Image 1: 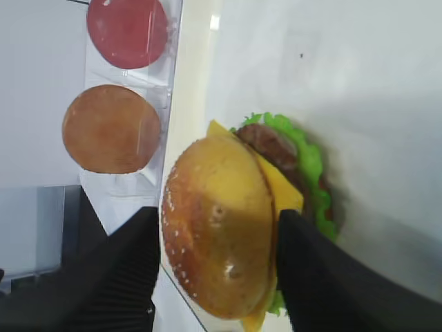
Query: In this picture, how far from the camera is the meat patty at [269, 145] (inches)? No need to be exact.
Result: 7
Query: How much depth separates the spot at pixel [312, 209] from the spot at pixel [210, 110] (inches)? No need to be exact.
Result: 5
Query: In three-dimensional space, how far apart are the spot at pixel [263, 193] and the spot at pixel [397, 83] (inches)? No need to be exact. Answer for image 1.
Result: 3
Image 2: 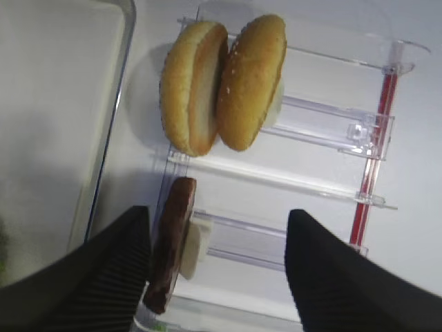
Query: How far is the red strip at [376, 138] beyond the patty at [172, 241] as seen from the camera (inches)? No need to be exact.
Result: 4
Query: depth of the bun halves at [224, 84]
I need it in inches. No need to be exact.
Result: 9
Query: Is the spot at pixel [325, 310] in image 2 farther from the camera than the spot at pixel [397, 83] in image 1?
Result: no
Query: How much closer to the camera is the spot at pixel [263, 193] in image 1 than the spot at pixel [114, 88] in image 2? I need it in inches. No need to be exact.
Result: 6
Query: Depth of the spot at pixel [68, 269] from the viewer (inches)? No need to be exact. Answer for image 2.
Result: 3
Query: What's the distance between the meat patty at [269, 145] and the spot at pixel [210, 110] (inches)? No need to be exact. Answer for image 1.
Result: 5
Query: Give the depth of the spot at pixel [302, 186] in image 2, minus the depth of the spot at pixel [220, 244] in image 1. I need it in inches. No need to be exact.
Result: 6
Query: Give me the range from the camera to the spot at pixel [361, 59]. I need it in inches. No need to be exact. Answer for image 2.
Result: 12
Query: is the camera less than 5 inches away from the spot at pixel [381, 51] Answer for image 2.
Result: no
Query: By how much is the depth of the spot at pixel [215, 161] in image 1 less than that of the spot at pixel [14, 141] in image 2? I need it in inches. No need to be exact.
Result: 5
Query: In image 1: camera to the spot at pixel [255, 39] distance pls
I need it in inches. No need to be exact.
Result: 9
